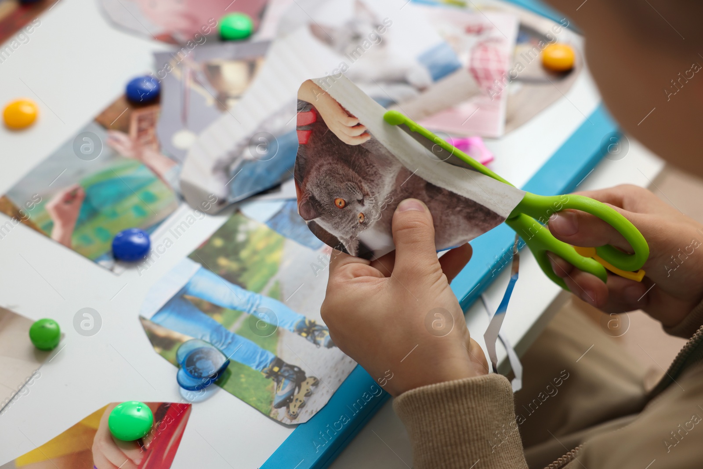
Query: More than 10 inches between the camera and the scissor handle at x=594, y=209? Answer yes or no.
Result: Yes
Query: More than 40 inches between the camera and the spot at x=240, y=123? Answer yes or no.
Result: No
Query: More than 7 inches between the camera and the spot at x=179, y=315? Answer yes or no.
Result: Yes
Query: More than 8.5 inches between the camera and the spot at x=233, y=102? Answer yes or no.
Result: Yes
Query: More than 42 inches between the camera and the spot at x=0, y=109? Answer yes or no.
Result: No
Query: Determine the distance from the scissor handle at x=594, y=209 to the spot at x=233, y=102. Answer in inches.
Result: 8.9 inches
